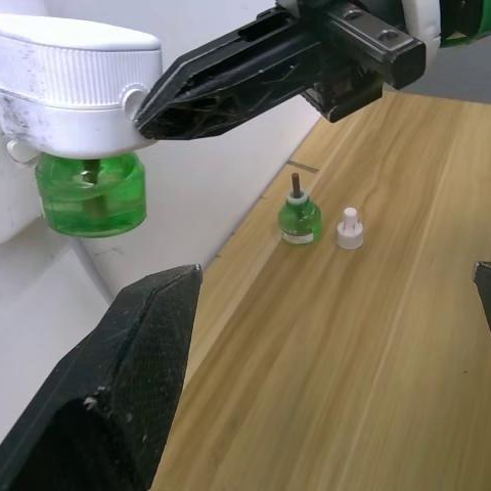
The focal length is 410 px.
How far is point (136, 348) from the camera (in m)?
0.066
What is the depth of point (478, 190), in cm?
46.3
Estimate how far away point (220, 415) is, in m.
0.313
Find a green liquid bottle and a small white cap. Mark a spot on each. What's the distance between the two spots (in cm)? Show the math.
Green liquid bottle: at (92, 195), depth ≈ 15.9 cm
Small white cap: at (349, 228), depth ≈ 41.0 cm
Difference in the image plane ≈ 12.7 cm
Depth difference = 41.0 − 15.9 = 25.1 cm
Total distance = √(difference in the image plane² + depth difference²) = √(12.7² + 25.1²) = 28.1 cm
